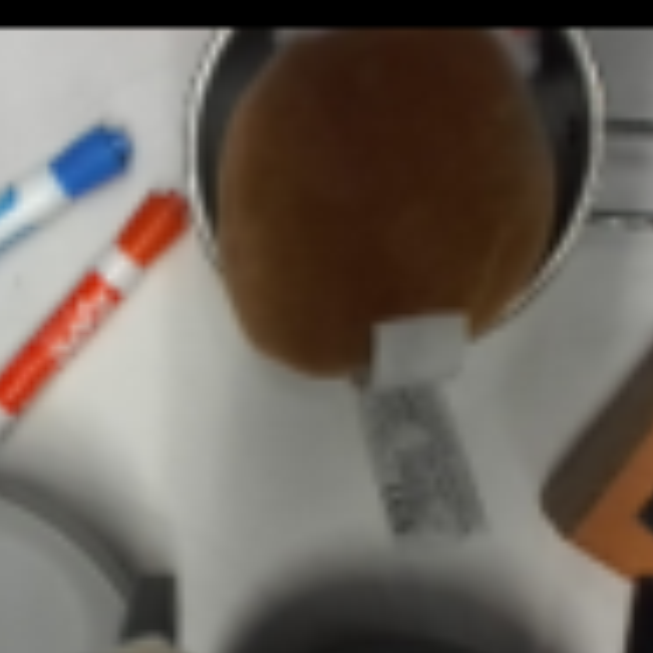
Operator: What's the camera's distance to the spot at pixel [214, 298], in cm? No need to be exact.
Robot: 33 cm
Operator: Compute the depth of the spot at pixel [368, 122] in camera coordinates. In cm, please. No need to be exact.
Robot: 23 cm
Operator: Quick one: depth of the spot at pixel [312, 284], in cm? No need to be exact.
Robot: 23 cm
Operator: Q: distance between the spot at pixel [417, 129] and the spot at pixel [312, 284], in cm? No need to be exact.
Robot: 5 cm
